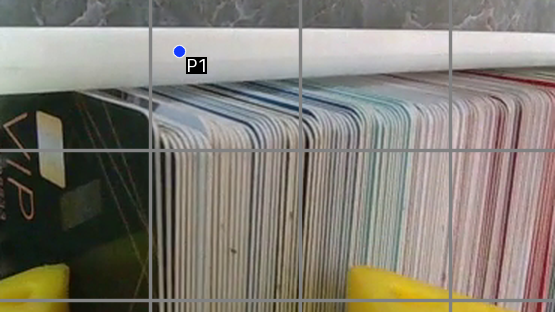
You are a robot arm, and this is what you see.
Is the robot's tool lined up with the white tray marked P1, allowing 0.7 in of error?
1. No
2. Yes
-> 1. No
